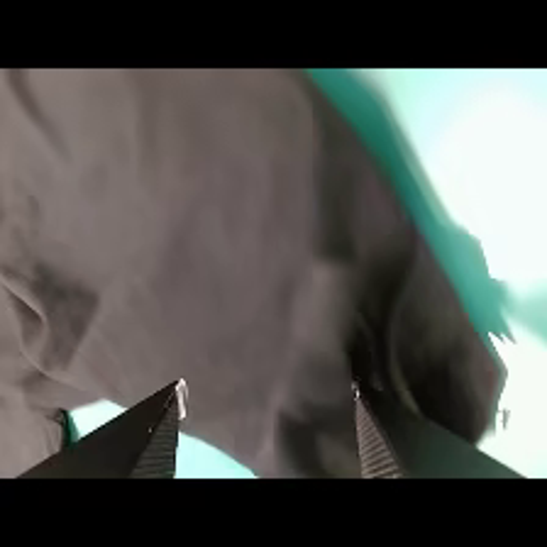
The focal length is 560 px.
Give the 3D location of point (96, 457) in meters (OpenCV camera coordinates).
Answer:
(-0.029, 0.032, 0.115)

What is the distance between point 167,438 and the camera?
0.486ft

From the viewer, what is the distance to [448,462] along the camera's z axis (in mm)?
110

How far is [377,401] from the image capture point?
14.4 centimetres

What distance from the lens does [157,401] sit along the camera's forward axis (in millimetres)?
148

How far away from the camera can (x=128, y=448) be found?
0.122 m

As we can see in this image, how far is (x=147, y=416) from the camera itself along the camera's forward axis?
0.456 ft

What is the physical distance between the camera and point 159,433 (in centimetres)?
14.1

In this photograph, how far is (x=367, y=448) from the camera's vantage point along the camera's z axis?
0.149 m

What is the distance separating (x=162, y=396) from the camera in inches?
5.99

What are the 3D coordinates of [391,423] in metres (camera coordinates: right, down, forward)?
(0.036, 0.028, 0.131)

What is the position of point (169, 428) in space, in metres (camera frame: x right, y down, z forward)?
(-0.018, 0.034, 0.151)
